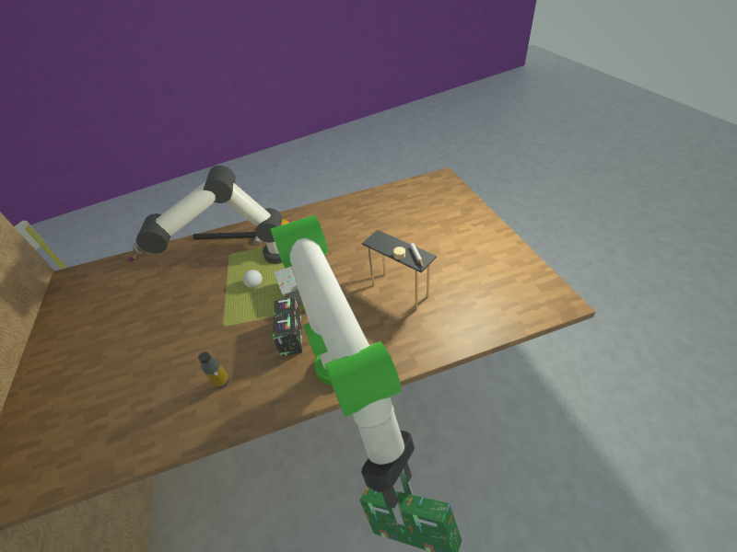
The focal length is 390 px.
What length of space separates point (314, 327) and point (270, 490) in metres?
1.235

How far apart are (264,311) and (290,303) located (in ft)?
0.546

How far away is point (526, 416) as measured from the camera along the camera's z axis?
1.942 meters

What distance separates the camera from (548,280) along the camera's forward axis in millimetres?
1333

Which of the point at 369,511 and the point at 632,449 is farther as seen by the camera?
the point at 632,449

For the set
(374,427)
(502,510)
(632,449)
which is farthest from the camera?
(632,449)

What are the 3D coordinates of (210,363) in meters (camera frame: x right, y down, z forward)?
(-0.437, 0.243, 1.072)

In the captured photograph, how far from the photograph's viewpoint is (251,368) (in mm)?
1186

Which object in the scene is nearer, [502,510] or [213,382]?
[213,382]

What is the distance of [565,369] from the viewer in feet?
6.901

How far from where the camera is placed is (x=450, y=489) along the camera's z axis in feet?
5.704

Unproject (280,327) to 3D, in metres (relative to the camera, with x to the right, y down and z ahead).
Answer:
(-0.264, 0.154, 1.163)

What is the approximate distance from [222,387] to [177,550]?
1073 mm

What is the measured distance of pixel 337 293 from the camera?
0.724 meters

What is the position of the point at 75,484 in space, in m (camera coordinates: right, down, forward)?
(-0.747, 0.532, 0.987)

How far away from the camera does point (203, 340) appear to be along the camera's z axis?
127.7cm

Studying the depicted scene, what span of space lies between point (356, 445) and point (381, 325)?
3.111 feet

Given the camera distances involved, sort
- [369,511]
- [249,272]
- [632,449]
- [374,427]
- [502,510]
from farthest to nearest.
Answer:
[632,449] > [502,510] > [249,272] > [369,511] > [374,427]

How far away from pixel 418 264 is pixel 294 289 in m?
0.431

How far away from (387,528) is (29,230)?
2.386 m

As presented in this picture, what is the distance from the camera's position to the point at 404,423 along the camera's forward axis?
77.53 inches

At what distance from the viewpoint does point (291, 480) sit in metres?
1.824
